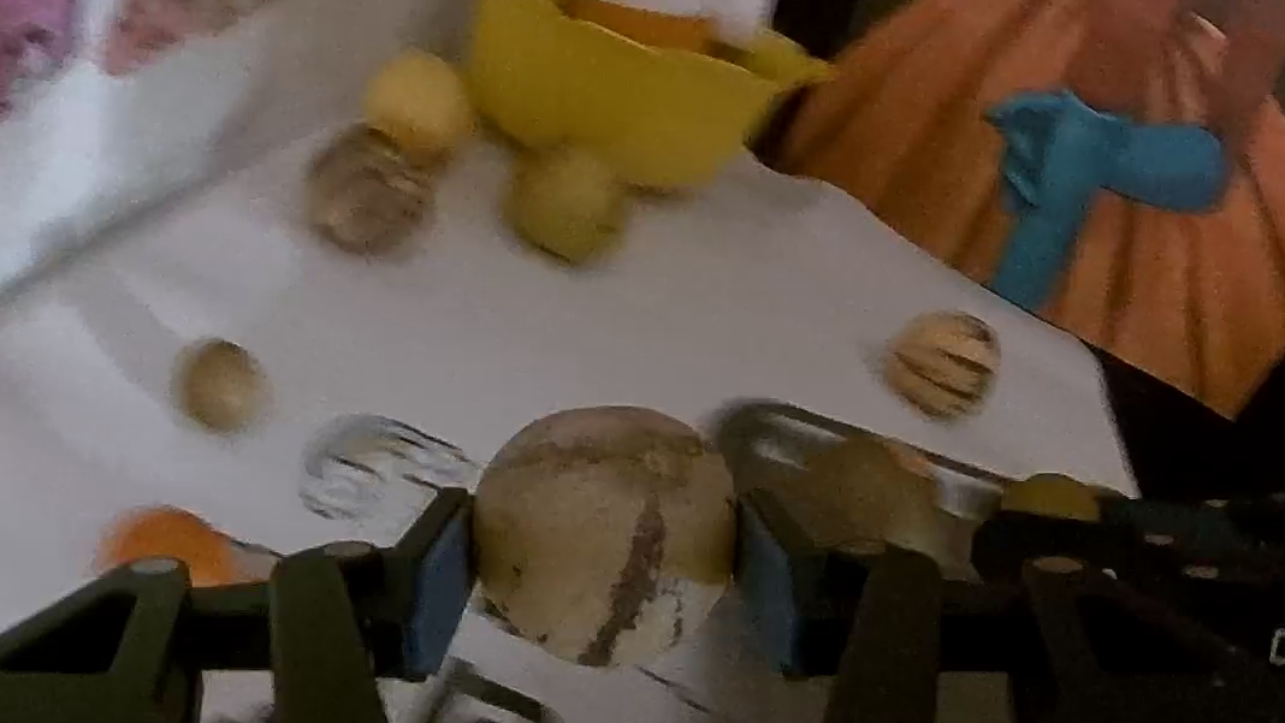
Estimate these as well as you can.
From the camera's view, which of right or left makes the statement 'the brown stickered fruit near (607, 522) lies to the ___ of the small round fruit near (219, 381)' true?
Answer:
right
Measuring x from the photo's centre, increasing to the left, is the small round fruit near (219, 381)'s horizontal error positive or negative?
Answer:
positive
